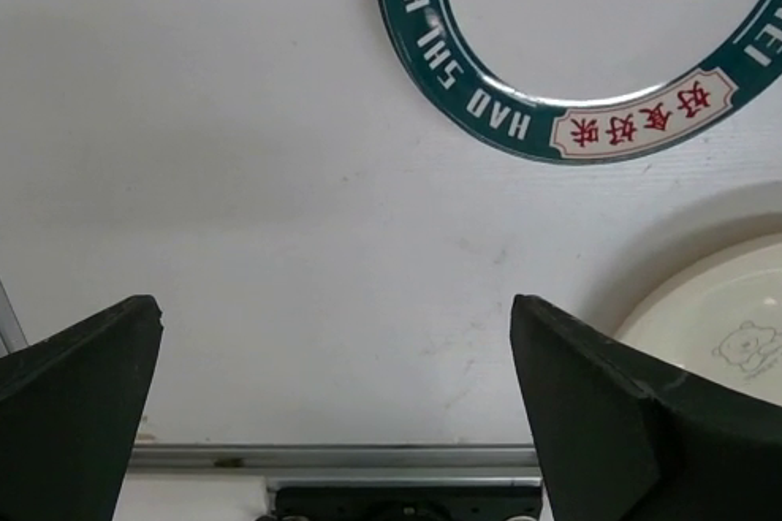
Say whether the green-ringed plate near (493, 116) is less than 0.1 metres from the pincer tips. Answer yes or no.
No.
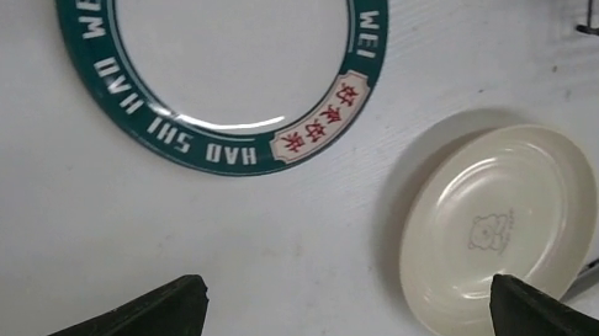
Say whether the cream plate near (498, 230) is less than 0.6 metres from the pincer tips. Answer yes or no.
Yes.
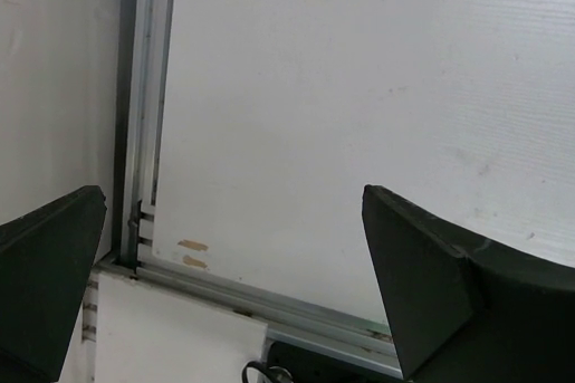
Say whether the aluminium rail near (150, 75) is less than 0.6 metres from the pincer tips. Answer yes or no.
Yes.
